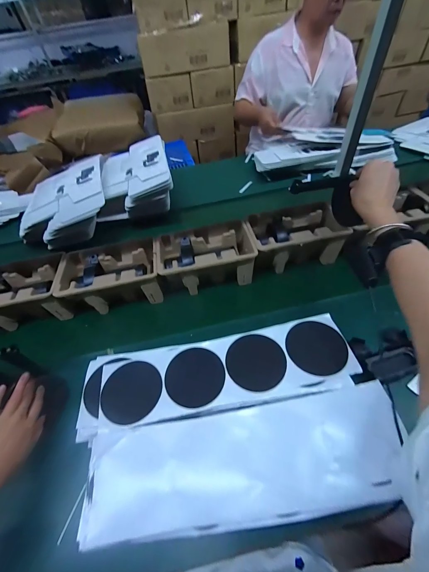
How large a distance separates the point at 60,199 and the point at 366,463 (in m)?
0.991

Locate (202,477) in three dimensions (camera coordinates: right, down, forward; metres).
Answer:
(-0.016, 0.249, 0.320)

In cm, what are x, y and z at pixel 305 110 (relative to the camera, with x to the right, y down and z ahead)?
(43.8, -84.0, 118.3)

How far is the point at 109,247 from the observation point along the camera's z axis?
0.622m

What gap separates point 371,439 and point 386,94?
264.0 cm

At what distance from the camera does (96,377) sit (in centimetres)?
41.0

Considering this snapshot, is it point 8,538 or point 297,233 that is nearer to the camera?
point 8,538

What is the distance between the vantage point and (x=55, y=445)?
44.0cm

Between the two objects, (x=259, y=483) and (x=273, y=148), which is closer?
(x=259, y=483)

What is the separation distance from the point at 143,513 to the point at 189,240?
0.498 metres

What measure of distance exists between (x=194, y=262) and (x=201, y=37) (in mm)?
1520

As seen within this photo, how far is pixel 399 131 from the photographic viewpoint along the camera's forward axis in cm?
109.3

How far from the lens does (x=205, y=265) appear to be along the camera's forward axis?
541mm

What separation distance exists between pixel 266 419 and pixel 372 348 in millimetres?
251

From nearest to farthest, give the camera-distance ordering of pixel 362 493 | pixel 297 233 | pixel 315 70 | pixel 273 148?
pixel 362 493, pixel 297 233, pixel 273 148, pixel 315 70

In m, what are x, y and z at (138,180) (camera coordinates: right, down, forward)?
(-0.259, -0.361, 0.845)

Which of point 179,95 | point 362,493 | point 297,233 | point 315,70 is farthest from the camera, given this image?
point 179,95

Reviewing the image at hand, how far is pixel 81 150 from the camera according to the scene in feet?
5.140

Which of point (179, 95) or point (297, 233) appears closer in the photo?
point (297, 233)

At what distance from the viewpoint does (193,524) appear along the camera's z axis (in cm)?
29.8

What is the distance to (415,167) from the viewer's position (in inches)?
39.37

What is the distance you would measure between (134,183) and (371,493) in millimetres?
929

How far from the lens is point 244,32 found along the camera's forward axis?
1.349m
